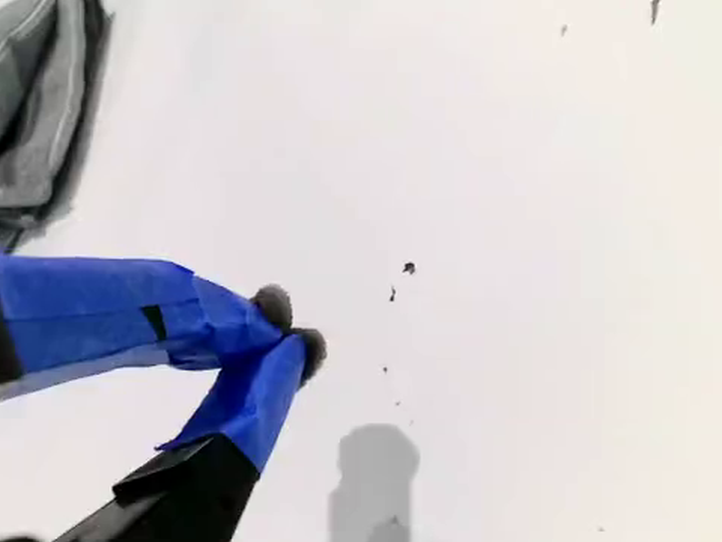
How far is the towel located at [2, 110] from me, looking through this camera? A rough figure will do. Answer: 38 cm
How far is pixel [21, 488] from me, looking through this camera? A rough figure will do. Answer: 24 cm
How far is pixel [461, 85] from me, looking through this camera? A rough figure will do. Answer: 21 cm
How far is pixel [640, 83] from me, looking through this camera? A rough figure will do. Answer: 17 cm
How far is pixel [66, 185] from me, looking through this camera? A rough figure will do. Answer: 35 cm
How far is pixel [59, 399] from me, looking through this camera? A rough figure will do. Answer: 25 cm
